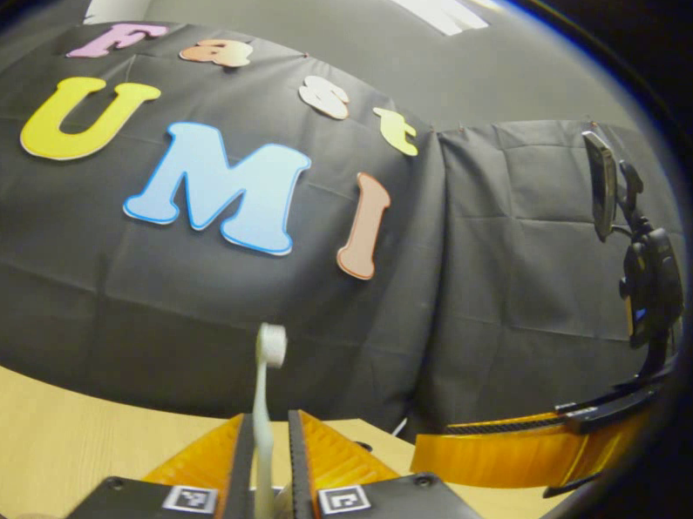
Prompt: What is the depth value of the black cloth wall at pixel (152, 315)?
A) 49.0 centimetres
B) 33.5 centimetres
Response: A) 49.0 centimetres

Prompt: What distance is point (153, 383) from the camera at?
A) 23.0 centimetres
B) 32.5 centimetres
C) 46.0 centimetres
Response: C) 46.0 centimetres

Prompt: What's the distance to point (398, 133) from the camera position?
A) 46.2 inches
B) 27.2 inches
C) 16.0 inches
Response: A) 46.2 inches

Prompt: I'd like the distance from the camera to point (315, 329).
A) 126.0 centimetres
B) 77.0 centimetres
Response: B) 77.0 centimetres

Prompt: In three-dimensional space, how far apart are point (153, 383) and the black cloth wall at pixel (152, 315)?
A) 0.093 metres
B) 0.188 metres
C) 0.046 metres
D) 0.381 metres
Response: B) 0.188 metres

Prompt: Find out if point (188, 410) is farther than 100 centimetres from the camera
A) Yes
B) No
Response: B) No

